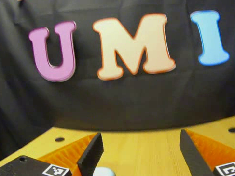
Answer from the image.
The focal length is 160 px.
Find the depth of the surface at (35, 145).
Answer:
64.0 cm
Between the surface at (209, 129) and the wooden bench located at (146, 163), what's closest to the camera?
Answer:
the wooden bench located at (146, 163)
Report the depth value at the surface at (217, 112).
Answer:
64.1 cm
Report the depth value at the surface at (101, 124).
Answer:
78.0 cm
Need to know the nearer one: the surface at (200, 3) or the surface at (211, 109).
Answer:
the surface at (200, 3)
